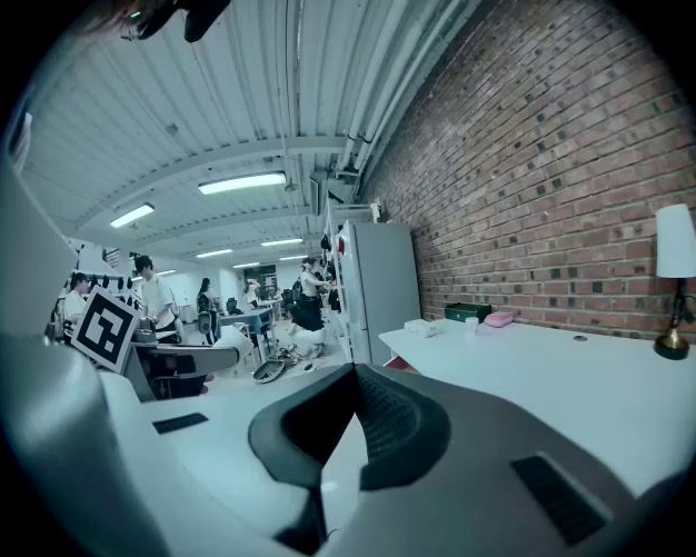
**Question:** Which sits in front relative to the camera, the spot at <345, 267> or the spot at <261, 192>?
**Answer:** Closer: the spot at <345, 267>

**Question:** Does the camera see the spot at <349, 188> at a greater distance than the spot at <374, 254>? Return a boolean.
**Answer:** true

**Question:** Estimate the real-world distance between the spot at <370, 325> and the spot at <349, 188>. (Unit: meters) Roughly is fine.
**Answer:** That's roughly 2.3 m.

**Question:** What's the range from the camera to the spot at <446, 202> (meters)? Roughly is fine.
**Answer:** Around 1.0 m.

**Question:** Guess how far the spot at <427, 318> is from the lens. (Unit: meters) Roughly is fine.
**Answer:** 1.4 m.

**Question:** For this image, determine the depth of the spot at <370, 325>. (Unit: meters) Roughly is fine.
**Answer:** Approximately 1.3 m.

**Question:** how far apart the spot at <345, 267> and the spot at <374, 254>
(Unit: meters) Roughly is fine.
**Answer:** My estimate is 0.4 m.

